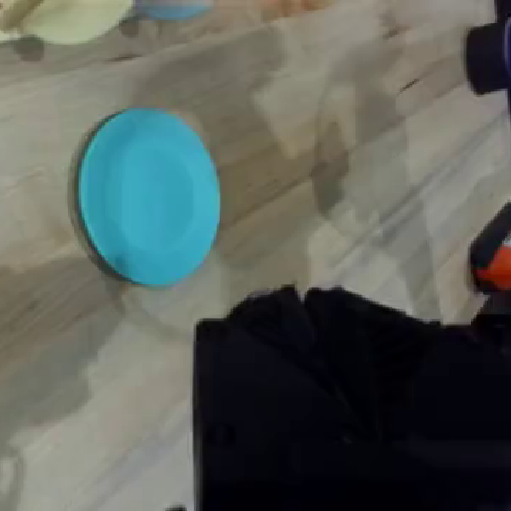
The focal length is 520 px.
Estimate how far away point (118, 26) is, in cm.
32.7
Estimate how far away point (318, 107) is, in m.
0.473
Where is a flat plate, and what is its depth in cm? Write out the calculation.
Position in the image: (149, 198)
Endpoints: (144, 108), (144, 286)
Size in pixels = 286 − 108 = 178 px
Physical size ≈ 11.4 cm
Depth = focal length × physical size ÷ size in pixels = 520 × 11.4 ÷ 178 = 33.3 cm
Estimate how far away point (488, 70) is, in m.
0.698
